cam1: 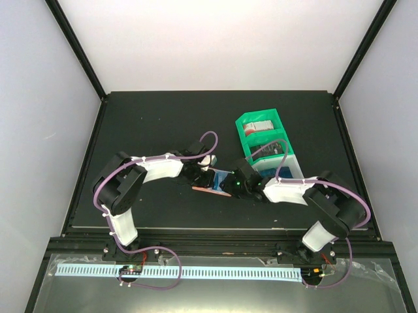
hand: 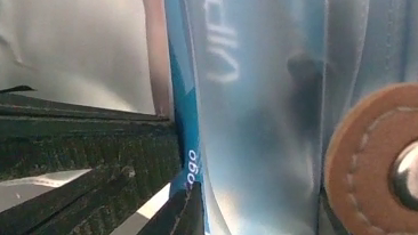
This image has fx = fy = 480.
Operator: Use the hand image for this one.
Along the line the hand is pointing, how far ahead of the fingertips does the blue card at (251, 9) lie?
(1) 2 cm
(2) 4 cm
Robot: 1
